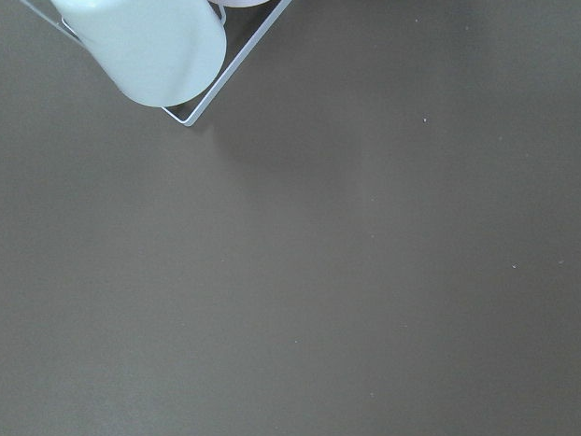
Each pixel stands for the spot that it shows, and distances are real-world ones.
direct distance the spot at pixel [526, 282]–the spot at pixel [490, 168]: 9.2cm
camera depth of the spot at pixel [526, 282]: 33.7cm
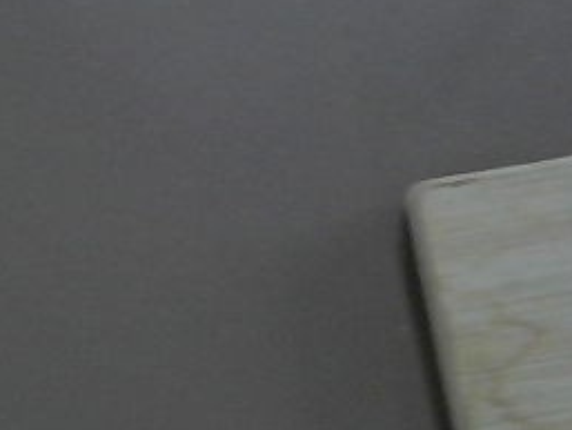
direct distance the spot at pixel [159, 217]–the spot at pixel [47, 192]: 2.7cm
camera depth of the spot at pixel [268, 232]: 24.4cm
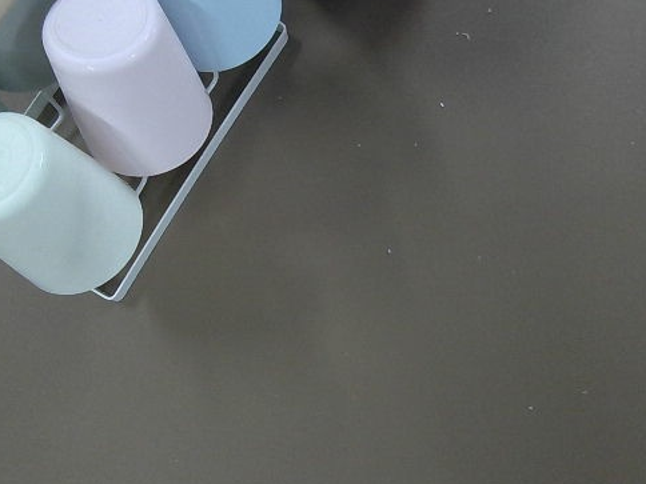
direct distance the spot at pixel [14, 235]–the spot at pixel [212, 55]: 14.2cm
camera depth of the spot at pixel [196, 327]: 41.3cm
